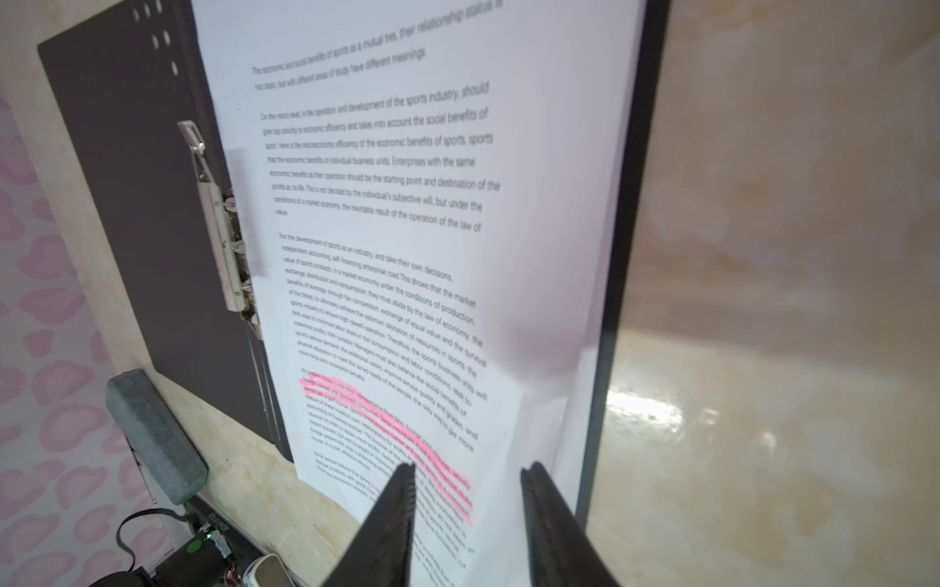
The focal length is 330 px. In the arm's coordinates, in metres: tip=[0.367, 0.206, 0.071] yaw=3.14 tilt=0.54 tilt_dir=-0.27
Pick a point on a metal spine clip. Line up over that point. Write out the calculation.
Metal spine clip: pixel (220, 213)
Spot straight below the gripper: (527, 383)
Offset right in the picture ≈ -0.194 m
Offset up in the picture ≈ 0.057 m
Picture right, in the arm's axes = (cos(yaw), sin(yaw)) = (cos(3.14), sin(3.14)) = (-1.000, 0.002)
Picture up, in the arm's axes = (-sin(yaw), cos(yaw)) = (-0.002, -1.000)
Move = offset right × picture right + offset up × picture up = -0.194 × (-1.000, 0.002) + 0.057 × (-0.002, -1.000) = (0.194, -0.057) m
Target = tip + move = (0.367, 0.206) + (0.194, -0.057) = (0.561, 0.149) m
Length of the move = √(0.194² + (-0.057)²) = 0.202 m
Lined up already (within 0.02 m)? 0.202 ≥ 0.02, so no
